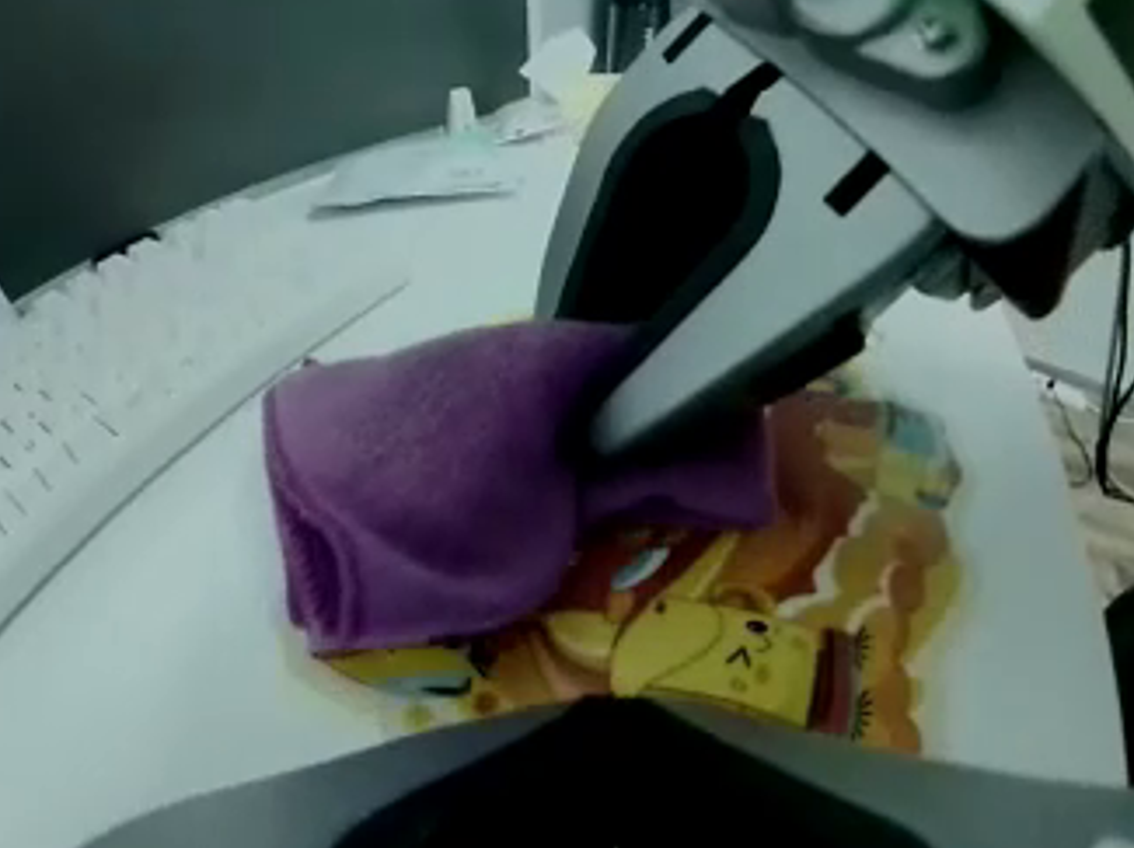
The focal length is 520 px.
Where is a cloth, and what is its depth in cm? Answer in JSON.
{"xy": [427, 493], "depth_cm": 12.3}
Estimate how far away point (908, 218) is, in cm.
7.9
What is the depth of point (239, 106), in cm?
34.3
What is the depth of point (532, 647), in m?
0.127
